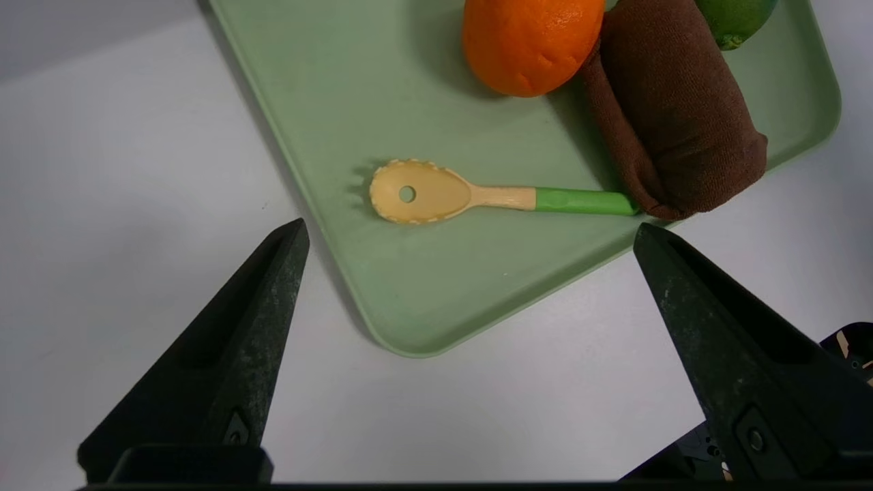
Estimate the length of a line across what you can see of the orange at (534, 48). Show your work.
True span ≈ 6.6 cm
Edges: (464, 48), (593, 48)
Span in pixels = 593 − 464 = 129 px
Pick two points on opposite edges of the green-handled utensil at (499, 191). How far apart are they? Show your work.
True span ≈ 15.0 cm
Edges: (370, 191), (609, 191)
Span in pixels = 609 − 370 = 239 px
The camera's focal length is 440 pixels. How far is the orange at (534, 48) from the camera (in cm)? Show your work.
Distance from the camera = focal length × true span ÷ span in pixels = 440 × 6.6 ÷ 129 = 22.5 cm
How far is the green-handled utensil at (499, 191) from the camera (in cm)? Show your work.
Distance from the camera = focal length × true span ÷ span in pixels = 440 × 15.0 ÷ 239 = 27.6 cm
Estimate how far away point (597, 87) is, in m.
0.253
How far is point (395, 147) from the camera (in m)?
0.259
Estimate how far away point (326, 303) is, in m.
0.251
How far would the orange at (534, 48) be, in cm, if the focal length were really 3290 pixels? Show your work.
Distance from the camera = focal length × true span ÷ span in pixels = 3290 × 6.6 ÷ 129 = 168.3 cm
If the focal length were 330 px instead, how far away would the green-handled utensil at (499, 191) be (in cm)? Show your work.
Distance from the camera = focal length × true span ÷ span in pixels = 330 × 15.0 ÷ 239 = 20.7 cm
